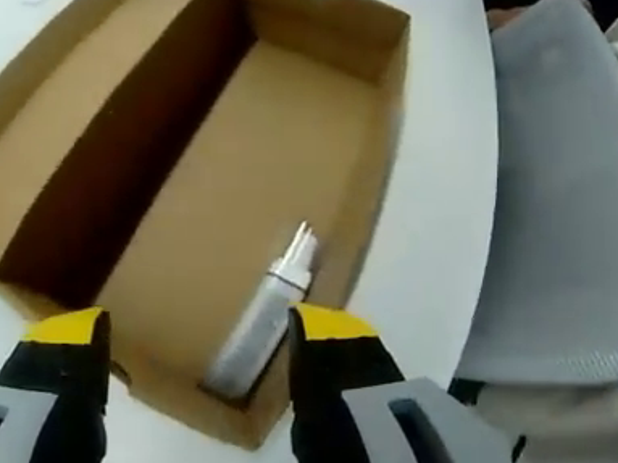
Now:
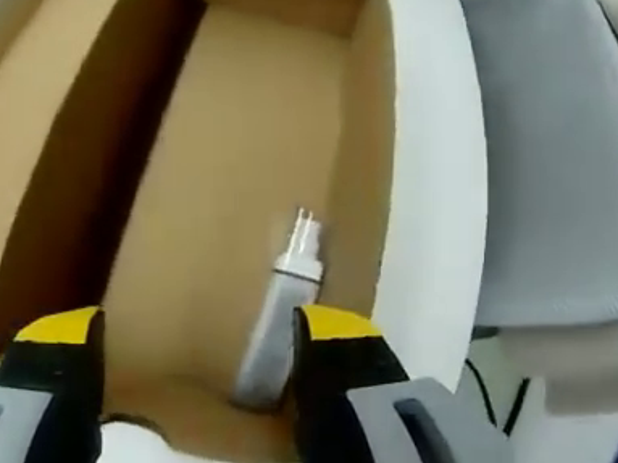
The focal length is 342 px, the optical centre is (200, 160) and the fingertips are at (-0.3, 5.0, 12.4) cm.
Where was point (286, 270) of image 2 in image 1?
[279, 274]
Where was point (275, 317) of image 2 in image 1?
[259, 316]
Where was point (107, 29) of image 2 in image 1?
[159, 44]
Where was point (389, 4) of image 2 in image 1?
[408, 54]
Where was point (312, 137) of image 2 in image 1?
[327, 165]
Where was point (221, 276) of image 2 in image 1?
[220, 272]
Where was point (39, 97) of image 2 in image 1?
[91, 91]
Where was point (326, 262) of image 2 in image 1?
[315, 274]
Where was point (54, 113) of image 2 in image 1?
[102, 101]
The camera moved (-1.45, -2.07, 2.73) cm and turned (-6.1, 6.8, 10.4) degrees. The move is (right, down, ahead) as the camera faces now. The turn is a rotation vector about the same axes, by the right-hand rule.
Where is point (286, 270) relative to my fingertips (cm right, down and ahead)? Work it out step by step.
Same point in image 1: (279, 274)
Lens distortion: small
Without the rotation = (279, 274) rotated by (6.1, -6.8, -10.4) degrees = (251, 221)
Disparity in y = 221 − 270 = -49 px
Pixels from centre = 221 − 160 = 61 px
Depth = (focal length × move down − pixels from centre × move ahead) ÷ disparity = (342 × (-2.07) − 61 × 2.73) ÷ (-49) = (-707.94 − 166.53) ÷ (-49) = -874.47 ÷ (-49) = 17.8 cm
Right of the camera ≈ 4.8 cm
Down from the camera ≈ 6.1 cm
From the fingertips = (right, down, depth) − fingertips = (4.8, 6.1, 17.8) − (-0.3, 5.0, 12.4) = (5.1, 1.1, 5.4) cm
Between the fingers? no
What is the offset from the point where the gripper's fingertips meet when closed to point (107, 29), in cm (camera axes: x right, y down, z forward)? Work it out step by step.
Same point in image 1: (159, 44)
Lens distortion: too large to triangulate
Depth ≈ 17.0 cm
Right of the camera ≈ -5.0 cm
Down from the camera ≈ -7.0 cm
From the fingertips = (right, down, depth) − fingertips = (-5.0, -7.0, 17.0) − (-0.3, 5.0, 12.4) = (-4.7, -12.0, 4.6) cm
Between the fingers? no
